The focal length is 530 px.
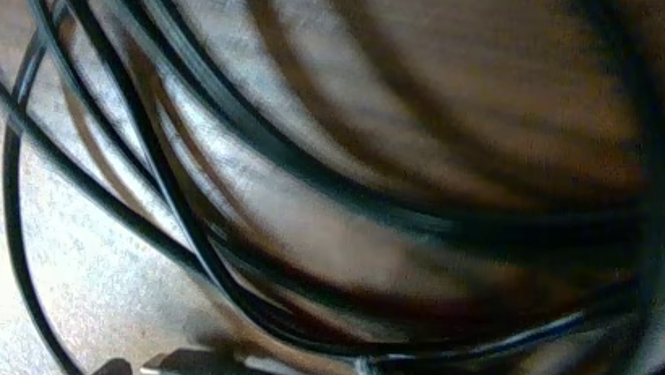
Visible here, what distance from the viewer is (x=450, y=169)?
3.12 inches

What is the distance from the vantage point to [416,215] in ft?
0.274

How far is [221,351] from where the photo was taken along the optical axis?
0.421ft

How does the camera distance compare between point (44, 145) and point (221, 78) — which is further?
point (44, 145)

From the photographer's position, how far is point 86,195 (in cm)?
12.8

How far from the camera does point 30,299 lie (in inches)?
6.78

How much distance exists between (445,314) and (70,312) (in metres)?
0.128

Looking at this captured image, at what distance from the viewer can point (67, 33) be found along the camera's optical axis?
10.5cm

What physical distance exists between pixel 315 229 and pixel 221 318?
42mm

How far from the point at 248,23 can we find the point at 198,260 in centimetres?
5.2

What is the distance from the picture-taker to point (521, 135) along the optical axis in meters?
0.073

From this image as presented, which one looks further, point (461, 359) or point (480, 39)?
point (461, 359)

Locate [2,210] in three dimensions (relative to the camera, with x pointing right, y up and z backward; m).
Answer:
(-0.105, -0.007, -0.155)

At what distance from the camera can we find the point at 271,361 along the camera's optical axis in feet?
0.394

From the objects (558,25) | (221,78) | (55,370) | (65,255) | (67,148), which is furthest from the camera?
(55,370)

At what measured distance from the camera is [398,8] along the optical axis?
72 mm

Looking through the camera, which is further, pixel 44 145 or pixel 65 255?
pixel 65 255

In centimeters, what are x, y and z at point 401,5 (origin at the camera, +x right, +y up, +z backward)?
(0.9, 2.4, -7.2)

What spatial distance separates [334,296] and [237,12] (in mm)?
54

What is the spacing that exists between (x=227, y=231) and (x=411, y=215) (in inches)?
1.64

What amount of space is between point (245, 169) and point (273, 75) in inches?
0.79

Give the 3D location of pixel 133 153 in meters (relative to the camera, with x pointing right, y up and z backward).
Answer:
(-0.044, 0.008, -0.111)

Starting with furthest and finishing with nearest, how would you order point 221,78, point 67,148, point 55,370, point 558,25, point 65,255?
1. point 55,370
2. point 65,255
3. point 67,148
4. point 221,78
5. point 558,25
